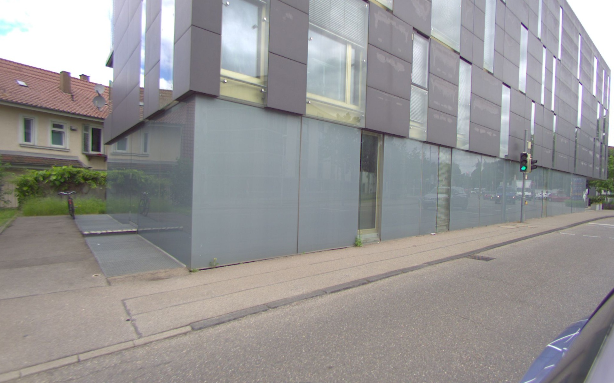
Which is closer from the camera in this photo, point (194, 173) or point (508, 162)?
point (194, 173)

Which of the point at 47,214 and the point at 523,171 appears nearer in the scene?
the point at 47,214

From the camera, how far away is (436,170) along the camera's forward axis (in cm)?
1074

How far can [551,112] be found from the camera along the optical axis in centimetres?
1813

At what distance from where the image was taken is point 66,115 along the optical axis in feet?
63.5

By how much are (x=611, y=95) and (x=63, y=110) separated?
4407cm

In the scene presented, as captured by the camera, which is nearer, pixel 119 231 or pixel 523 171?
pixel 119 231

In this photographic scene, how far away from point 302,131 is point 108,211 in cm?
1150

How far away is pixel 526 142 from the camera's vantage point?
15.4 meters

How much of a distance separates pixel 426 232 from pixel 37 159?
20.7 meters

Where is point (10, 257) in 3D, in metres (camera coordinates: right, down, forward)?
(-5.24, 1.21, 5.70)

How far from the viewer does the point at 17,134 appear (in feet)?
57.3

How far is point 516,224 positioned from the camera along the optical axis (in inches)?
517

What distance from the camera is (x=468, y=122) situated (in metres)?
12.0

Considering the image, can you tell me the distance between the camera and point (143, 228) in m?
9.54

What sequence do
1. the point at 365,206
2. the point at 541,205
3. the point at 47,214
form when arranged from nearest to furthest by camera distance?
the point at 365,206 < the point at 47,214 < the point at 541,205

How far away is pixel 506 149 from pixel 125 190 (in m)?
19.0

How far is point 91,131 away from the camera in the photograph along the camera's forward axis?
23823 millimetres

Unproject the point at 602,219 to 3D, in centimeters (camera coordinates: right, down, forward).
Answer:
(1597, 164, 1692)

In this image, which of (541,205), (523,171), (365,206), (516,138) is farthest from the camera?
(541,205)

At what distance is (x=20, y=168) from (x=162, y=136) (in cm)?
1630

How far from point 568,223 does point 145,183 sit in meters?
21.0

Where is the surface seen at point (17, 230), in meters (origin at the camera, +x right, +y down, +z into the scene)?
(-7.81, 1.12, 8.68)
